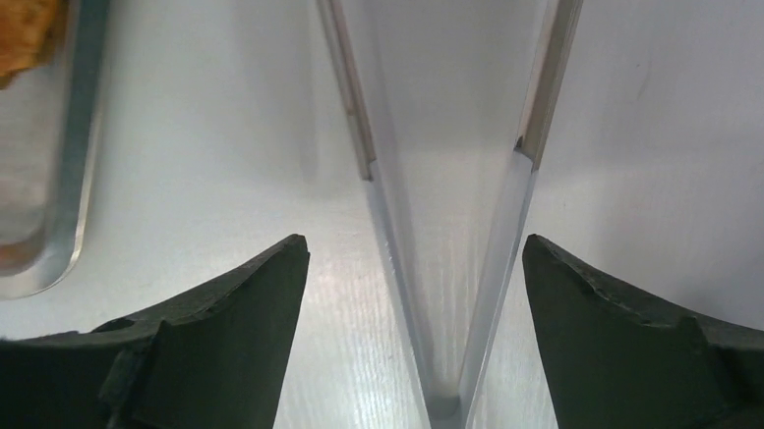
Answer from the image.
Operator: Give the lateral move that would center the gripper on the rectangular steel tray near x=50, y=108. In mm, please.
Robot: left 126
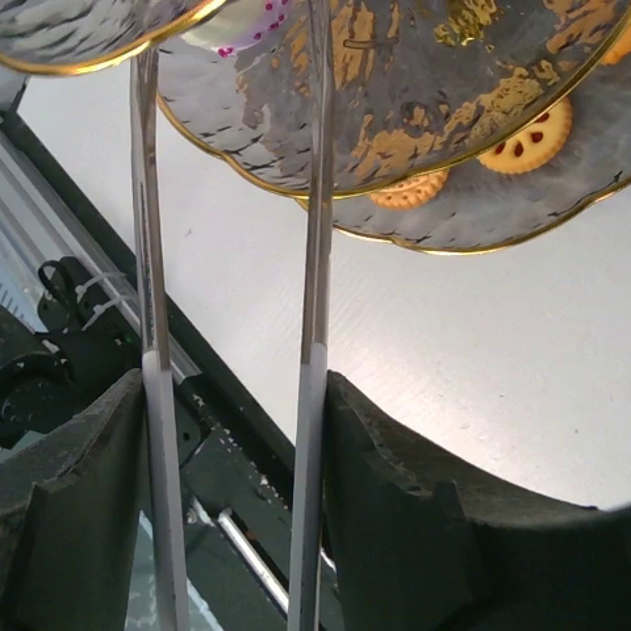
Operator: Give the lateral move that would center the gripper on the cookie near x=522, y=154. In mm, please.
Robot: right 135
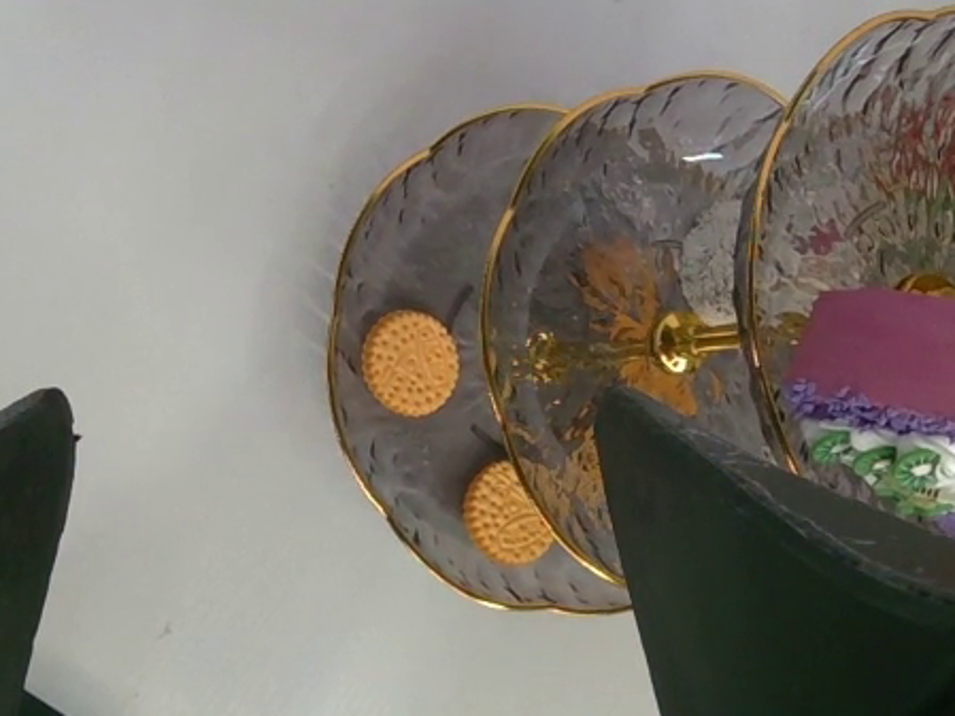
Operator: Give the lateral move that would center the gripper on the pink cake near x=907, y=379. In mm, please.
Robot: right 129
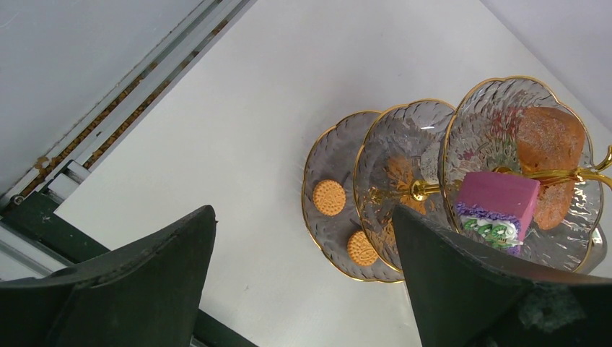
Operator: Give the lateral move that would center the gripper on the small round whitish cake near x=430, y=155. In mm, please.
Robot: right 112
